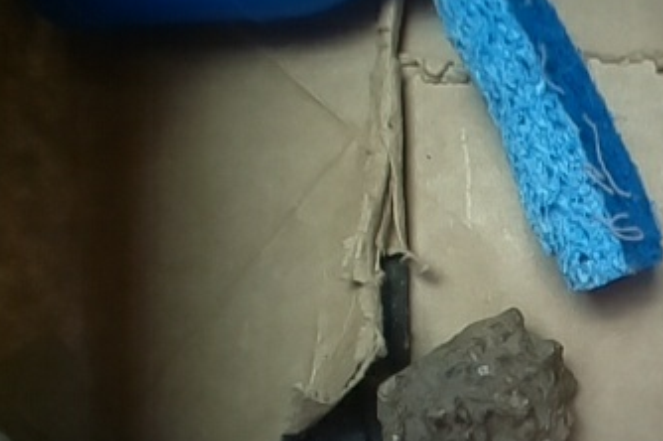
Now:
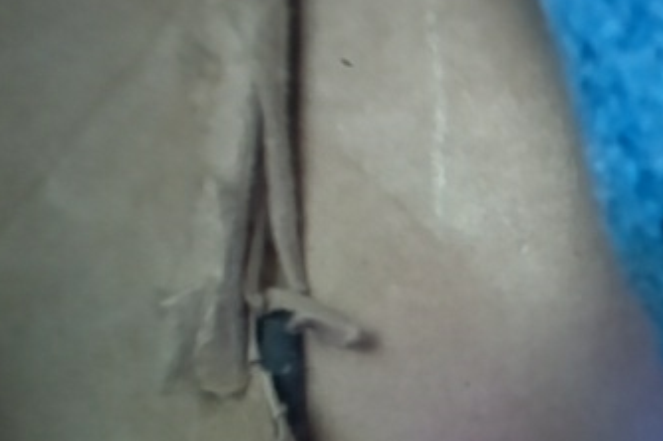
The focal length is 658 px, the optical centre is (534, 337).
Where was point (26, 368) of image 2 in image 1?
[285, 291]
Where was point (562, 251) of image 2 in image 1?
[520, 230]
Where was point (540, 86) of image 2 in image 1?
[509, 164]
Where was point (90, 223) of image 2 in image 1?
[316, 226]
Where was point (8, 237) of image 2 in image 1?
[276, 233]
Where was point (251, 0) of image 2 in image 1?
[388, 131]
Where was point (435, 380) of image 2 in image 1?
[469, 286]
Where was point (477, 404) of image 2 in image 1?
[486, 295]
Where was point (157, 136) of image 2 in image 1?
[347, 188]
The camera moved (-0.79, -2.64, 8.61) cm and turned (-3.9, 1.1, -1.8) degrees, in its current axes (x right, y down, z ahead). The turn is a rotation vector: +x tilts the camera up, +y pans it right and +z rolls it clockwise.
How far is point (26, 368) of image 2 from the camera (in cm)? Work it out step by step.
Same point in image 1: (285, 291)
Lens distortion: too large to triangulate
Estimated depth ≈ 6.6 cm
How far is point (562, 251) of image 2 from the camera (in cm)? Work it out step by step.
Same point in image 1: (520, 230)
Lens distortion: small
With the camera's turn undone = (520, 230) rotated by (3.9, -1.1, 1.8) degrees = (511, 183)
Disparity in y = 183 - 251 = -68 px
Pixels from centre = 183 - 337 = -154 px
Depth = (focal length · move down - pixels from centre · move ahead) / disparity = (658 · (-2.64) - (-154) · 8.61) / (-68) = (-1737.12 - (-1325.94)) / (-68) = -411.18 / (-68) = 6.0 cm
